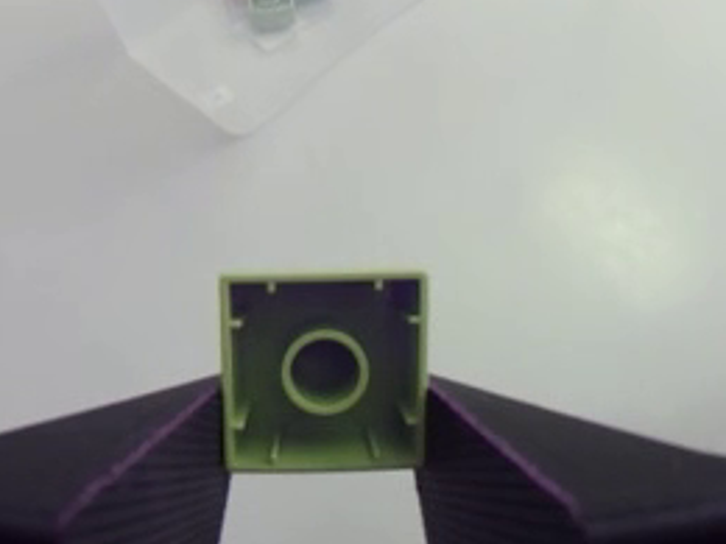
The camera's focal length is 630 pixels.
I'm curious how wide the lime-green duplo brick seen at (322,333) is. No need to be exact.
=> 33 millimetres
Estimate the camera's range to the lime-green duplo brick seen at (322,333). No need to be exact.
=> 100 millimetres
